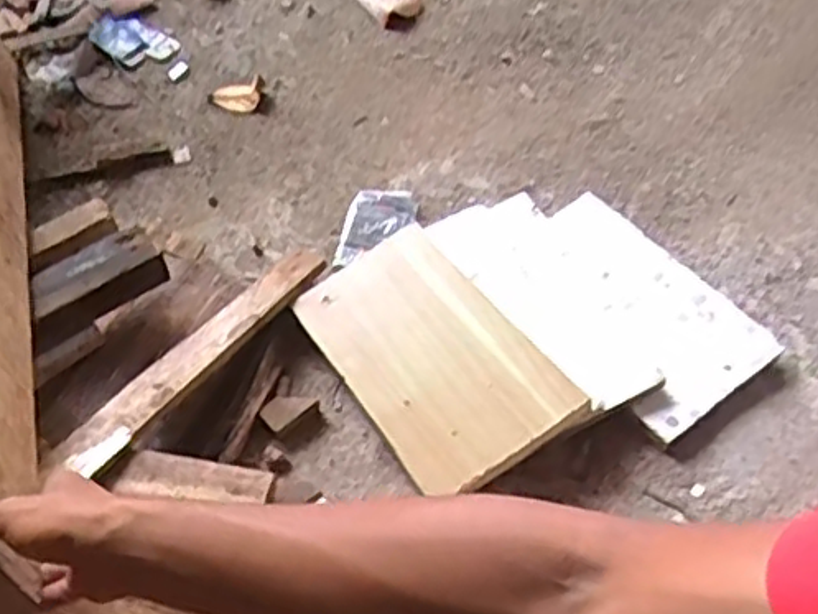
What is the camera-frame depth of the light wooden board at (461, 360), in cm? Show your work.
Edges: (366, 252), (517, 464)
True span across the line of sight ≈ 23.8 cm
Apparent span = sqrt((517 - 366)^2 + (464 - 252)^2) = 260 px
Focal length ≈ 920 px
Depth = focal length * true span / apparent span = 920 * 23.8 / 260 = 84.2 cm
